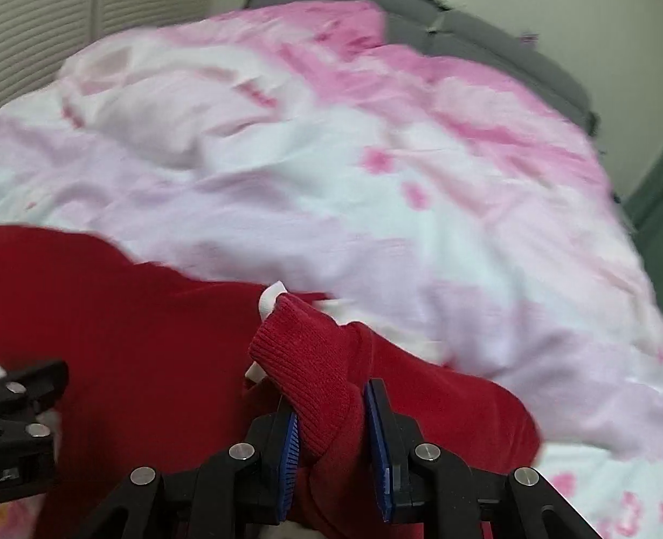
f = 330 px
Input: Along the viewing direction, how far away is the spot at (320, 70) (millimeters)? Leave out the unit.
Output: 589
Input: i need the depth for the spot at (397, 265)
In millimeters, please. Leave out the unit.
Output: 275
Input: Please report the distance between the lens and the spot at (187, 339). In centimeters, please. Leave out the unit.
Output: 22.3
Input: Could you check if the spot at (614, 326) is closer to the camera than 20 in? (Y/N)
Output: Y
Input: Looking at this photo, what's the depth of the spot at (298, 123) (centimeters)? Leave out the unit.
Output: 33.3
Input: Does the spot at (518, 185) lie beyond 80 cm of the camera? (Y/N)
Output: N
